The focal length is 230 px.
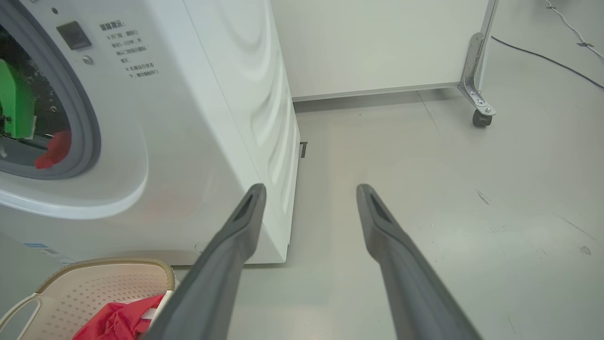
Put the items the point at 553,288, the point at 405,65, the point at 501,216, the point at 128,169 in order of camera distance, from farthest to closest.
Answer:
the point at 405,65, the point at 501,216, the point at 553,288, the point at 128,169

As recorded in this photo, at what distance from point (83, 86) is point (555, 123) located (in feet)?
3.626

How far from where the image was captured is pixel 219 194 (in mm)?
325

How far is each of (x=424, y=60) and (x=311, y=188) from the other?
1.841 ft

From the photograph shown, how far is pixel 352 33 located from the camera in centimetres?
69.8

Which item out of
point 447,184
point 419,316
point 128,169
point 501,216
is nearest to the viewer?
point 419,316

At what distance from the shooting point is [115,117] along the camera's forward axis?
0.260 metres

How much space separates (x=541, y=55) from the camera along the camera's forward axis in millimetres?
964

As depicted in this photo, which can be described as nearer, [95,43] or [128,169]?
[95,43]

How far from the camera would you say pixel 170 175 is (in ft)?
0.984

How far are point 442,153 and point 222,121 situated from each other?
0.645 m

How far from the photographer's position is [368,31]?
69.2 centimetres

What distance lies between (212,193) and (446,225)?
19.70 inches

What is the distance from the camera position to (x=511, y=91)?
815mm

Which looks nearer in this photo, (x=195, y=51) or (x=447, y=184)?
(x=195, y=51)

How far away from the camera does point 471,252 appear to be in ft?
1.528

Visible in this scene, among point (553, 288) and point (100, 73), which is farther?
point (553, 288)

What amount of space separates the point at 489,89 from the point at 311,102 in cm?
68.4

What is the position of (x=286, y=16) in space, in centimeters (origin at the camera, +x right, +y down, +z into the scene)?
(-3.9, -49.9, 68.0)

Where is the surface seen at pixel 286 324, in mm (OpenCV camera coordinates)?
(-25, 265, 434)

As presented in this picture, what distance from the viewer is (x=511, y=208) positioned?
1.691 feet

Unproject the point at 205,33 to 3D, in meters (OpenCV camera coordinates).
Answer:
(-0.100, -0.163, 0.246)

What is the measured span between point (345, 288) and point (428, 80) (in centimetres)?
73.9
